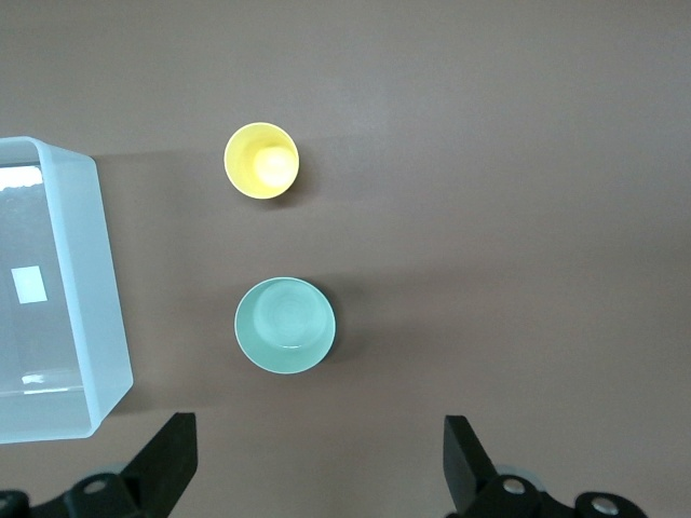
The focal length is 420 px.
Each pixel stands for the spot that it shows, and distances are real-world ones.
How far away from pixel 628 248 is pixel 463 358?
25.2 cm

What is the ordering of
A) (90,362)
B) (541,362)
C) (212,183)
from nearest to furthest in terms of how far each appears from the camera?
(90,362) → (212,183) → (541,362)

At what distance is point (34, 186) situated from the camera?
20.31 inches

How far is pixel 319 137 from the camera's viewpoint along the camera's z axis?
1.661 feet

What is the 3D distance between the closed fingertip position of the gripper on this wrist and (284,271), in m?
0.384

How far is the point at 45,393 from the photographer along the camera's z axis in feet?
1.824

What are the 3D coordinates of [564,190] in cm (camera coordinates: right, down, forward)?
(26.6, -9.1, 51.4)

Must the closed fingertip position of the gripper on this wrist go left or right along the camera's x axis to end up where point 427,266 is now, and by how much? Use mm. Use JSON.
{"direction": "right", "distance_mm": 110}

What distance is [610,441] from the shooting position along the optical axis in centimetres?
57.7

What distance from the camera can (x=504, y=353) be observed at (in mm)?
554

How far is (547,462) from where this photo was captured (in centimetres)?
58.2

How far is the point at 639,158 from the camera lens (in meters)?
0.507

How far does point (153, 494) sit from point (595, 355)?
585mm

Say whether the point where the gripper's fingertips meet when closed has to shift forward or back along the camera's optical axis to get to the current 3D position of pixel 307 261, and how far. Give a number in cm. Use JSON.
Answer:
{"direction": "forward", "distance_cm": 37.1}

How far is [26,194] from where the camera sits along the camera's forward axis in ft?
1.699

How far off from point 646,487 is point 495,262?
0.400 m

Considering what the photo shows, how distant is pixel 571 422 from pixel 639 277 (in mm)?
215

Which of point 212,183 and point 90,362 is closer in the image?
point 90,362

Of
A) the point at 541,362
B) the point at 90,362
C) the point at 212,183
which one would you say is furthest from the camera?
the point at 541,362

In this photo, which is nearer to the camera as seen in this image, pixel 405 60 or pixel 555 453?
pixel 405 60

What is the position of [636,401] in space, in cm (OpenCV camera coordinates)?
(39.3, 18.9, 56.6)

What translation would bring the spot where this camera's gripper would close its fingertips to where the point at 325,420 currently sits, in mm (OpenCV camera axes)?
(-22, 154, 411)

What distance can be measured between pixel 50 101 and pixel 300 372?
456 mm

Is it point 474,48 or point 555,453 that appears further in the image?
point 555,453

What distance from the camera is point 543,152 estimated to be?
1.659 feet

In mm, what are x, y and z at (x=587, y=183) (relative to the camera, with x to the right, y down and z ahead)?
(295, -98, 513)

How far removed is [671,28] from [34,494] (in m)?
1.025
